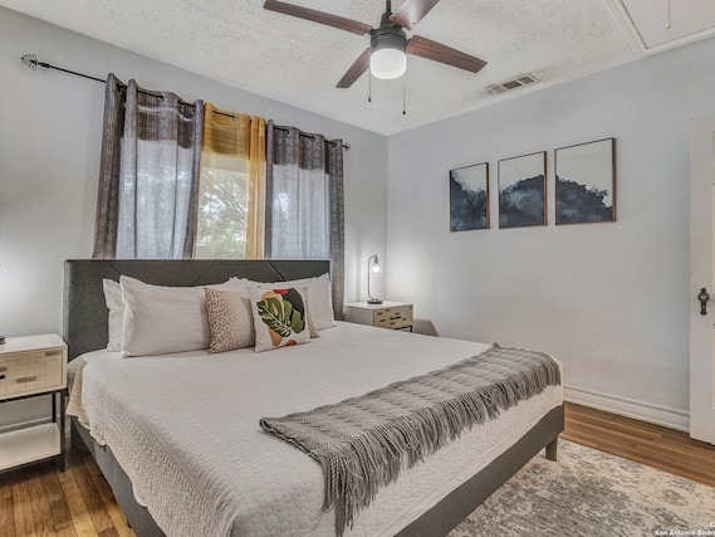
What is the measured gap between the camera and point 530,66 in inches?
116

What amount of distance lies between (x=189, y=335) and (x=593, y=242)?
306 cm

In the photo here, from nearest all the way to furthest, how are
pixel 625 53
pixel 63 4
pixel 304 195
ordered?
pixel 63 4, pixel 625 53, pixel 304 195

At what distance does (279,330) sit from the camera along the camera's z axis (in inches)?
96.4

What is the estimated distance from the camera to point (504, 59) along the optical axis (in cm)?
286

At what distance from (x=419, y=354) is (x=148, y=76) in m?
2.78

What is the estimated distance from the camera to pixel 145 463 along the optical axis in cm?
127

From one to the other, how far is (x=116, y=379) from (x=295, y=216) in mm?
2184

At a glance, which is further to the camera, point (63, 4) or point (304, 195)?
point (304, 195)

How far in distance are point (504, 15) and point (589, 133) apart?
1.31 meters

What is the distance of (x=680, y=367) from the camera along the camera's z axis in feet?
8.85

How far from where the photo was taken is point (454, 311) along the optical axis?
404 cm

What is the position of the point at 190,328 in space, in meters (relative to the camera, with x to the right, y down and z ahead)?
(-1.01, 0.37, 2.35)

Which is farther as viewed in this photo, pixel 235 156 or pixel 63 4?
pixel 235 156

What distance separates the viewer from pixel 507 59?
9.40ft

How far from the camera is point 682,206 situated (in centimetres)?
266

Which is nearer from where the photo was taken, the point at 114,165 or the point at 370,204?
the point at 114,165

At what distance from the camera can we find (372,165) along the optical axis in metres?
4.55

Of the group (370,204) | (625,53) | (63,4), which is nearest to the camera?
(63,4)

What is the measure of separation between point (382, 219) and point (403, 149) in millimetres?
857

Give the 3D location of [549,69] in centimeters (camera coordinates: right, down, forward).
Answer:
(151, -155, 302)

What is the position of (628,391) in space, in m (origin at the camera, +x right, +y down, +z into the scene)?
(2.06, 0.94, 2.92)

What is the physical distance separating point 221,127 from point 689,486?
3853mm
